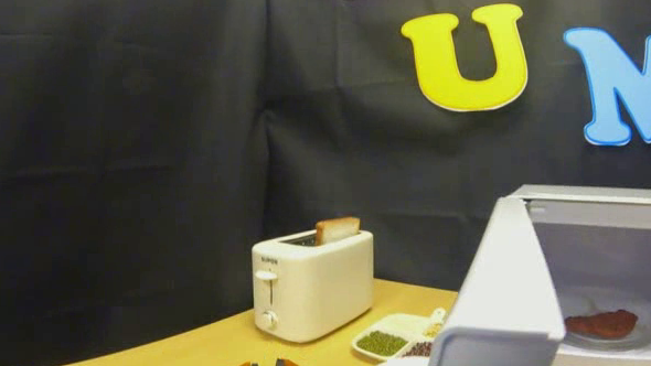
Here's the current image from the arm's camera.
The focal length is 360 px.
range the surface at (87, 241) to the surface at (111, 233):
0.06 m
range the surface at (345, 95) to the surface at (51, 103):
0.73 m
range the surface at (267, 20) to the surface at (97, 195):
0.84 m
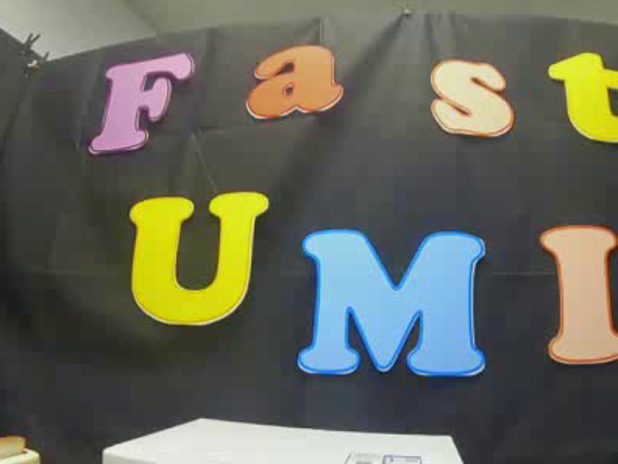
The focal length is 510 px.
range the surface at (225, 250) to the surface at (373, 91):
0.52 m
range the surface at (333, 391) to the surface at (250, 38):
1.02 m
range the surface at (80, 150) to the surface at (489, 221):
0.98 m
